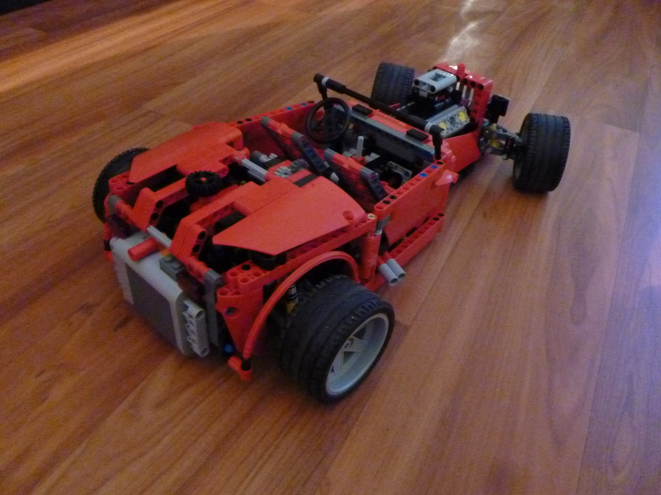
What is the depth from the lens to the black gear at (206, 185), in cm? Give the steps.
Edge pixels: (185, 183), (223, 183)
Actual span parallel to the image plane ≈ 2.2 cm
Span in the image = 223 − 185 = 38 px
Focal length ≈ 530 px
Depth = focal length × actual span / span in the image = 530 × 2.2 / 38 = 30.7 cm
